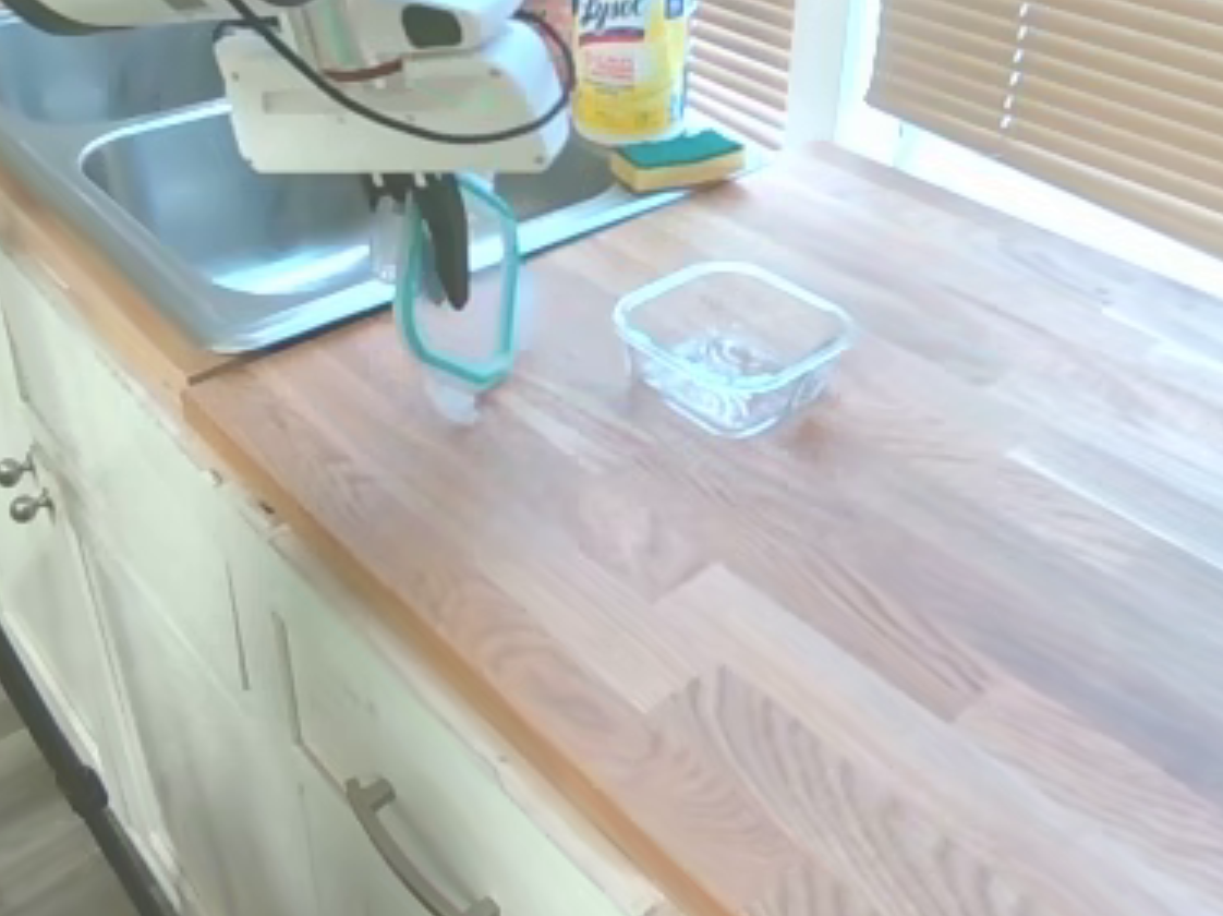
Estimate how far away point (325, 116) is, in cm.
73.1
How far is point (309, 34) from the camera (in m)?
0.671
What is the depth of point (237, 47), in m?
0.743
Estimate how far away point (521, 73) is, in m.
0.667
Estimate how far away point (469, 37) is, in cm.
65.2
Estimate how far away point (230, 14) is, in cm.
58.5
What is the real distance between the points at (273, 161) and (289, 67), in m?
0.069
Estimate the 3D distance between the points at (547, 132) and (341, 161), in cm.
13.5
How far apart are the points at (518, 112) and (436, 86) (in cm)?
5.0
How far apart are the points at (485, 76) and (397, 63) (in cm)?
5.1
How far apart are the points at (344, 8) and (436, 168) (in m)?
0.114
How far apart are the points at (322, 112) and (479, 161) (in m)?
0.096
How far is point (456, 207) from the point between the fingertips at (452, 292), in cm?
6.1
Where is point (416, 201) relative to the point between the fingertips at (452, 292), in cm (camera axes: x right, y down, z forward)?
-1.6, -5.3, -4.8
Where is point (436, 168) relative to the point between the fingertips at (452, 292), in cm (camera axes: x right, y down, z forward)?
-0.3, -7.0, -6.7
